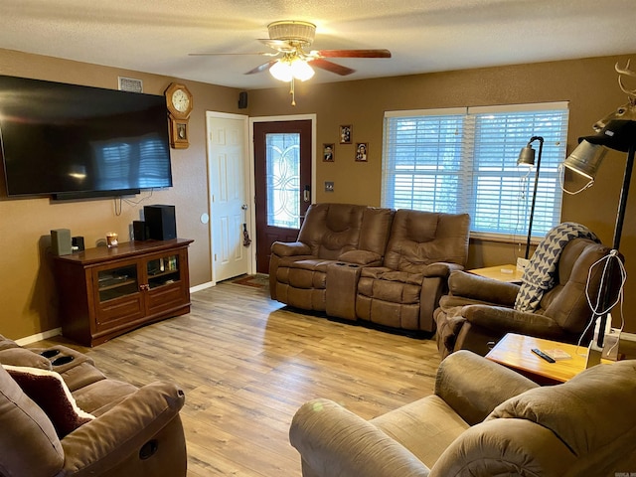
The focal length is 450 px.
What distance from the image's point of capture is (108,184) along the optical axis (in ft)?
13.9

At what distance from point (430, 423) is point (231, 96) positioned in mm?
4758

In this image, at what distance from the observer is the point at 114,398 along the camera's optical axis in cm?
208

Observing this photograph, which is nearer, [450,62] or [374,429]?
[374,429]

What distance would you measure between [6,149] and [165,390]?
279cm

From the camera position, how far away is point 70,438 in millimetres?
1573

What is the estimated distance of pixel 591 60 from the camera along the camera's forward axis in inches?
152

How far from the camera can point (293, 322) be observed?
443 cm

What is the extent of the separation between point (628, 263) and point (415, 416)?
3001mm

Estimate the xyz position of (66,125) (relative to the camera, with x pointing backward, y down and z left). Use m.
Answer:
(-3.85, -0.96, 2.14)

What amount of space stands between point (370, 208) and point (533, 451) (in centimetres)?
398

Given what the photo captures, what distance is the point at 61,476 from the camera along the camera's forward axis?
147 cm

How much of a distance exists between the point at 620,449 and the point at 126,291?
12.8 ft

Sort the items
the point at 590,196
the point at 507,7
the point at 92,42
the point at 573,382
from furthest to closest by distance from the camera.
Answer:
the point at 590,196
the point at 92,42
the point at 507,7
the point at 573,382

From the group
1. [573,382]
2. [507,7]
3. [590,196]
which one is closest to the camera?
[573,382]

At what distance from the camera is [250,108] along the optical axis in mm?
5812

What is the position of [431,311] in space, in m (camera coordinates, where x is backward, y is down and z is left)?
(-3.91, 0.63, -0.98)

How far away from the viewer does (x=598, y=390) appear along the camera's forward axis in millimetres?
1133

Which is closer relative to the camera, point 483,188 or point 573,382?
point 573,382

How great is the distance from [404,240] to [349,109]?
1.65 m

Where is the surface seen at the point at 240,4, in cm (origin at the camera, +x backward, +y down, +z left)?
(-251, -129, 43)

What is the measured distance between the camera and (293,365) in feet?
11.5
